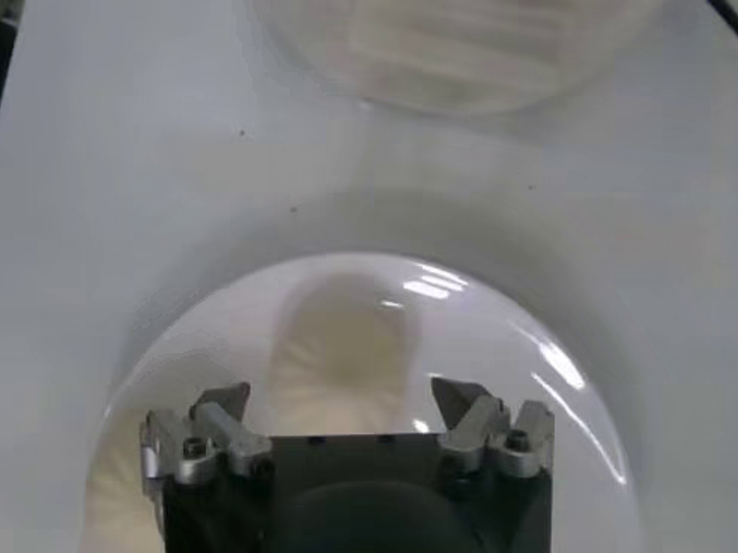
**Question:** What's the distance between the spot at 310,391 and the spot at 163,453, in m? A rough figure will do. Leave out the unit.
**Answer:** 0.12

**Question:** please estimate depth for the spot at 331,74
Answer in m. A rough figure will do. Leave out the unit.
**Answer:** 0.32

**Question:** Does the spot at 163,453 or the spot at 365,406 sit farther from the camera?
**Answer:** spot at 365,406

